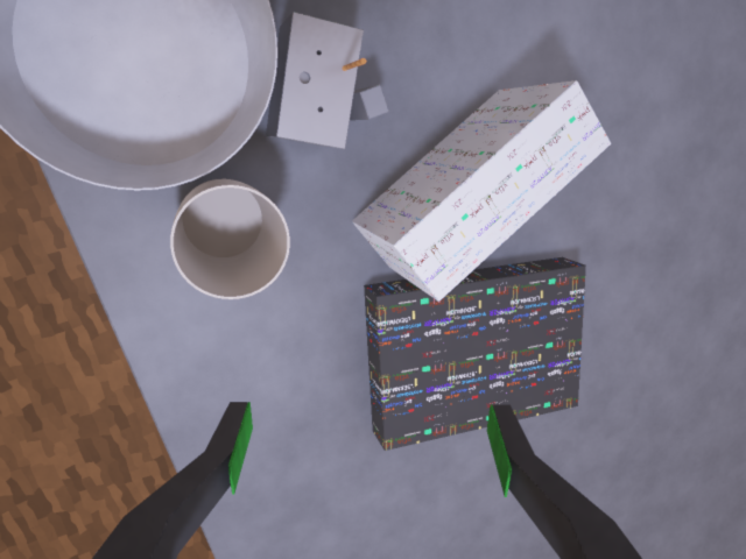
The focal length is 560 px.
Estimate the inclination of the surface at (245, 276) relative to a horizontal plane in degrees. 88 deg.
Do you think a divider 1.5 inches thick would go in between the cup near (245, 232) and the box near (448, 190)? Yes.
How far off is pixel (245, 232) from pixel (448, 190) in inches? 7.4 inches.
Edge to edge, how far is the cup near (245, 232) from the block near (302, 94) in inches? 1.7 inches.
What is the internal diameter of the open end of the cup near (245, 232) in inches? 3.1 inches.
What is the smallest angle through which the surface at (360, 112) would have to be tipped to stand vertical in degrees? 1 deg.
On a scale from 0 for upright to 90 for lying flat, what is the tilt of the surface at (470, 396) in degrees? 90 deg.
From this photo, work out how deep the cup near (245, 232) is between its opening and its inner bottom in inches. 4.3 inches.
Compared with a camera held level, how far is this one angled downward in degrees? 67 deg.
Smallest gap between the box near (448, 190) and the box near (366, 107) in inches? 2.7 inches.
